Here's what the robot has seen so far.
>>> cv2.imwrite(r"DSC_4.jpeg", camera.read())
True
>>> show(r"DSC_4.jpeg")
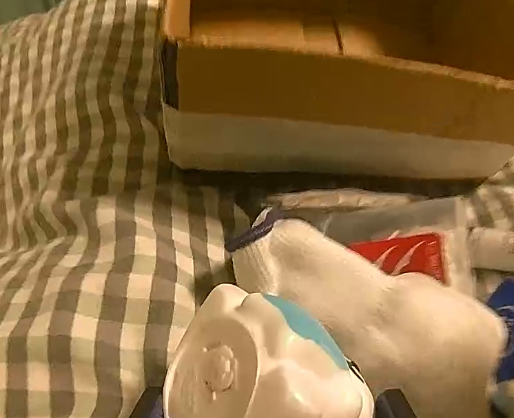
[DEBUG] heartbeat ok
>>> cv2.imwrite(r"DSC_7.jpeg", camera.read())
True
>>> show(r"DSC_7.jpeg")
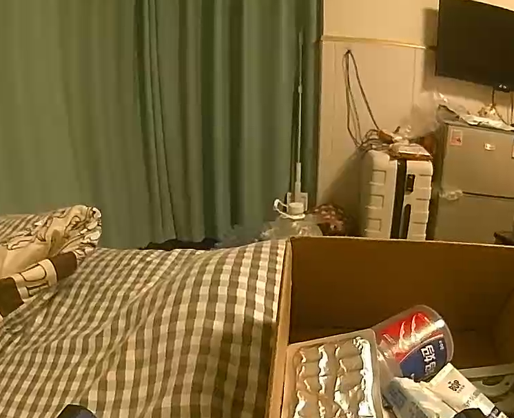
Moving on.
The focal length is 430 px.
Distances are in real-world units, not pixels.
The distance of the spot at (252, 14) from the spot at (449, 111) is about 106.4 cm.
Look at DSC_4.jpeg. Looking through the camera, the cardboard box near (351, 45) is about 32.0 cm away.
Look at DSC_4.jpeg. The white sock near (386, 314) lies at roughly 14.4 cm from the camera.
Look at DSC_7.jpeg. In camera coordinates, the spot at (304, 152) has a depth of 217.2 cm.
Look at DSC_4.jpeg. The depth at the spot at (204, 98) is 17.8 cm.
